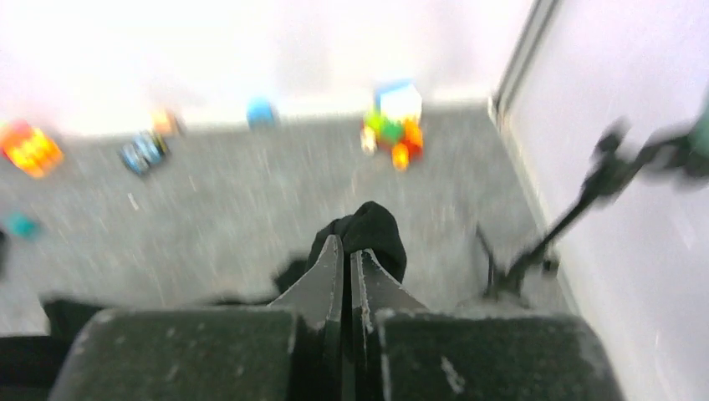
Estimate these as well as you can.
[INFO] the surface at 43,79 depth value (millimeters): 583
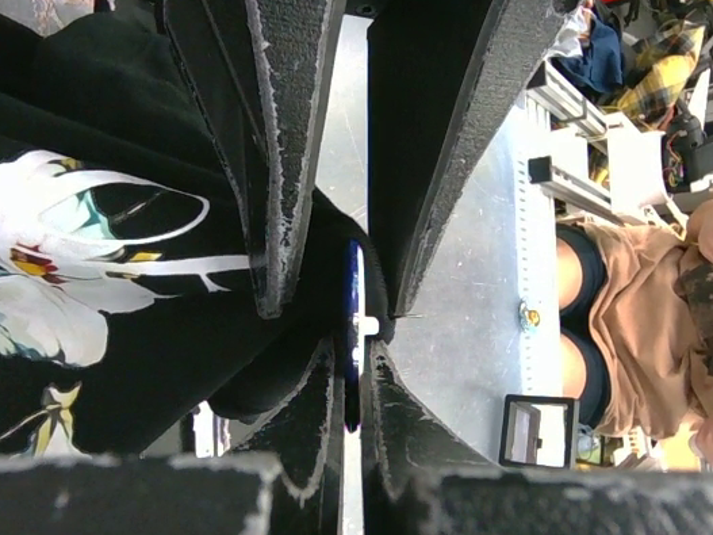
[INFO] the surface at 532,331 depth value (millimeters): 638
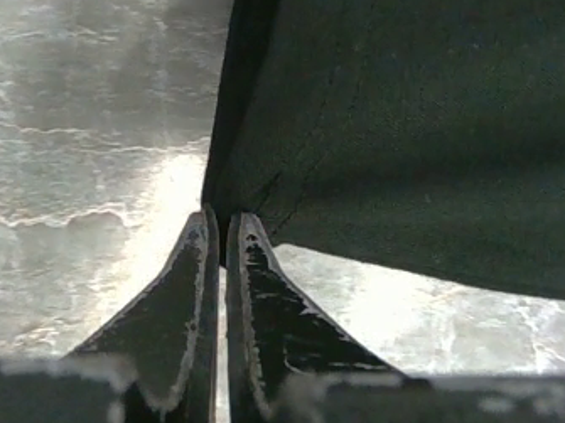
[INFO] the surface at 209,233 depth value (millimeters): 132
